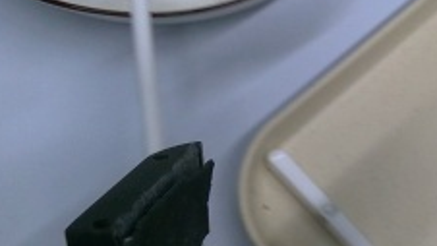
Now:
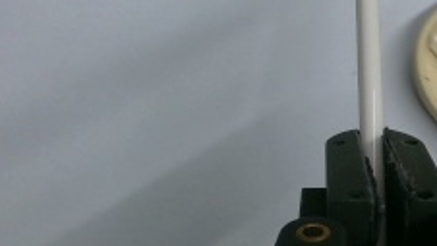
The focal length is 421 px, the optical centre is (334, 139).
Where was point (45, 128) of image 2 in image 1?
out of view
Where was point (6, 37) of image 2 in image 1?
out of view
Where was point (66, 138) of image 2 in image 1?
out of view
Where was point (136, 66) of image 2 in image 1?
out of view
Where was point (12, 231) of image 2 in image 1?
out of view
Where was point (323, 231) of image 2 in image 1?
on the gripper
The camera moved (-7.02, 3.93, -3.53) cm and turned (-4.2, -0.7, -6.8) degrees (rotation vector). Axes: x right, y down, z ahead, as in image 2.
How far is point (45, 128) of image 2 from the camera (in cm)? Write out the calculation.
In image 1: out of view, so can't triangulate
Depth ≈ 16.9 cm
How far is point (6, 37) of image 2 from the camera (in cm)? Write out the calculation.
In image 1: out of view, so can't triangulate
Depth ≈ 17.5 cm
